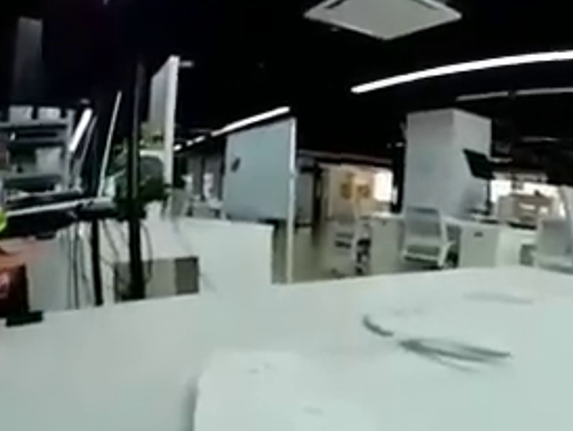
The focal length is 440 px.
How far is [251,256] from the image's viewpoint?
2151mm

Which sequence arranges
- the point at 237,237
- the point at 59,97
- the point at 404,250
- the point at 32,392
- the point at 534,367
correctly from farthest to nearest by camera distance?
the point at 404,250 > the point at 237,237 > the point at 59,97 > the point at 534,367 > the point at 32,392

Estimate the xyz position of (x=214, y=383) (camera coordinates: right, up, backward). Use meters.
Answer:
(-0.040, -0.088, -0.221)

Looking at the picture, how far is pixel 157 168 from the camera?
3.41 meters

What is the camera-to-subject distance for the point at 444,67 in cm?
459.2

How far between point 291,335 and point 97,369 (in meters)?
0.19

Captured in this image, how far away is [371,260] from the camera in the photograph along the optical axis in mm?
4498

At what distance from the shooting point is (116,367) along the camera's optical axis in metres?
0.34

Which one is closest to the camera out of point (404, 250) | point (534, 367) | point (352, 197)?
point (534, 367)

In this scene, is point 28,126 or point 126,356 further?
point 28,126

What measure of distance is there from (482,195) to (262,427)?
6521 mm

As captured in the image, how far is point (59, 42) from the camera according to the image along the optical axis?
112.9cm

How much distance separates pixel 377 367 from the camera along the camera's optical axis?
344 mm

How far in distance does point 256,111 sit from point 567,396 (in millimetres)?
5771

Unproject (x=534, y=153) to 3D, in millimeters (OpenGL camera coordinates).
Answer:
(3310, 1001, -5343)

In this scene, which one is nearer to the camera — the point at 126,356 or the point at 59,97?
the point at 126,356

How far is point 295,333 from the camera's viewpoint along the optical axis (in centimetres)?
43.6

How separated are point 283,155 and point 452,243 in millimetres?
1984

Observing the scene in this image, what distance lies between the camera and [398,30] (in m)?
3.56

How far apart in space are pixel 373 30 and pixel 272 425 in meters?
3.93

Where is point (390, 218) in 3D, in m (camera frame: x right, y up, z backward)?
(1.021, -0.017, -4.313)

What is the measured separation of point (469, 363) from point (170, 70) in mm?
3551

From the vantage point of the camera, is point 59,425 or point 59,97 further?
point 59,97
